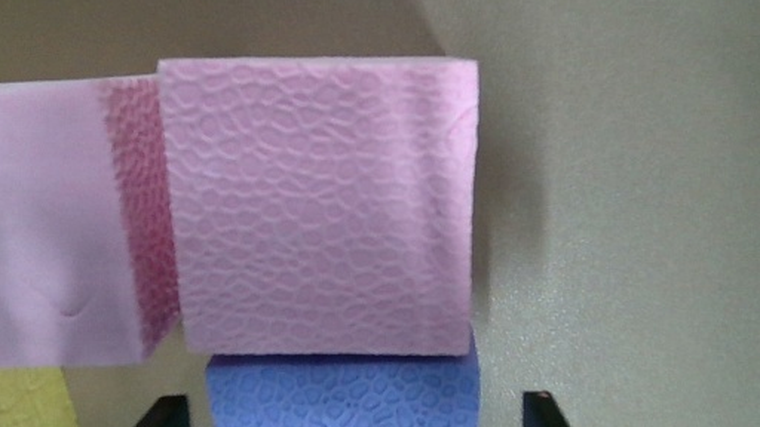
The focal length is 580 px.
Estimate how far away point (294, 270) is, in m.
0.114
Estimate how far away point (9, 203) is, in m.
0.112
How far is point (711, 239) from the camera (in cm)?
17.7
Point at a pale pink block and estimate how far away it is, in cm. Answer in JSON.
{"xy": [321, 174], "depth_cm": 10.9}
